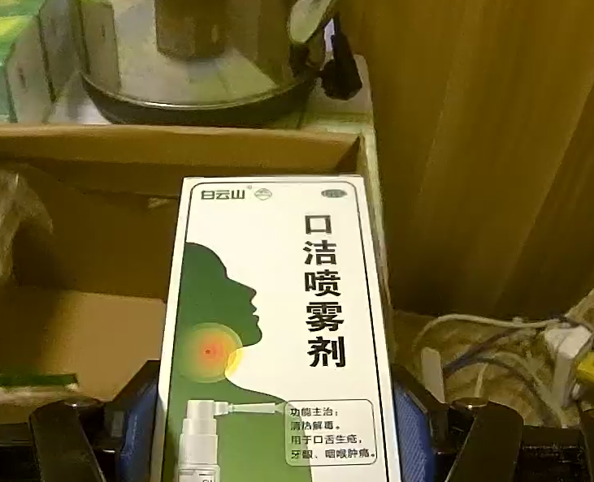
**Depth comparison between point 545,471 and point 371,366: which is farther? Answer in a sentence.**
From the camera's viewpoint, the farther of point 545,471 and point 371,366 is point 371,366.

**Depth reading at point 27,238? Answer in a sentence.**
The range from the camera to point 27,238 is 338mm.

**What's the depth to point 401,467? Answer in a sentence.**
From where the picture was taken, point 401,467 is about 112mm away.

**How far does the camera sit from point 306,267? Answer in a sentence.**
Measured from the camera, point 306,267 is 145mm away.

